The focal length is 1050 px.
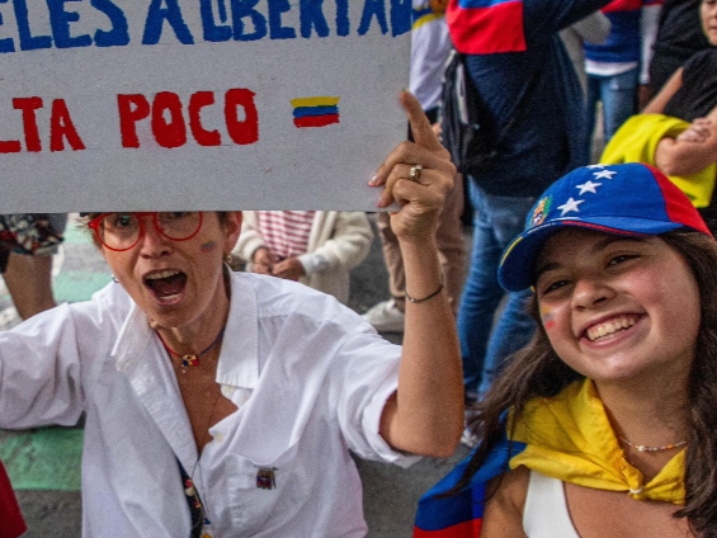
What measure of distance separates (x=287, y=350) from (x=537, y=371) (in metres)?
0.45

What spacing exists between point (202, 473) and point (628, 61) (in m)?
5.51

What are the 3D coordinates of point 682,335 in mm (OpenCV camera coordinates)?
(505, 105, 1773)

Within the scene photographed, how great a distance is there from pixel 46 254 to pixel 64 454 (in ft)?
2.77

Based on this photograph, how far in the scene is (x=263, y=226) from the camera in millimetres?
4169

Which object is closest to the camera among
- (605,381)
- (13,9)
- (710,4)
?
(13,9)

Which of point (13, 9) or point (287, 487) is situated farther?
point (287, 487)

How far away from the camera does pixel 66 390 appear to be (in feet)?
6.25

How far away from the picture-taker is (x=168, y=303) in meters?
1.80

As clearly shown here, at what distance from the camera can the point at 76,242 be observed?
6.96m

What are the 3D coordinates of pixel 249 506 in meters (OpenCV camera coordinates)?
(-0.19, 0.42, 1.85)

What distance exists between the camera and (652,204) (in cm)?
175

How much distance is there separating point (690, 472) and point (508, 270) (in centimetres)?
43

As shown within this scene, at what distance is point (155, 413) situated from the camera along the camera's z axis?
1.86 meters

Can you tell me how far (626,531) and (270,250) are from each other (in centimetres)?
242

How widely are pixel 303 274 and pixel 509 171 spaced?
907mm

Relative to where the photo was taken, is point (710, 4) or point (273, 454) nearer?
point (273, 454)

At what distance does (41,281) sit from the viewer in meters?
4.41

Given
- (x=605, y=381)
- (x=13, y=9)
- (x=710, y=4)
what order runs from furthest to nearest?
1. (x=710, y=4)
2. (x=605, y=381)
3. (x=13, y=9)

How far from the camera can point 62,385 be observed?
6.23 feet

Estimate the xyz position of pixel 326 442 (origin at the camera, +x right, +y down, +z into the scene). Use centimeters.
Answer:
(-6, 31, 187)

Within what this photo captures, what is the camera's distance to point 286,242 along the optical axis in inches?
159

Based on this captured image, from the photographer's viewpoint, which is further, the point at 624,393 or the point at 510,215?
the point at 510,215
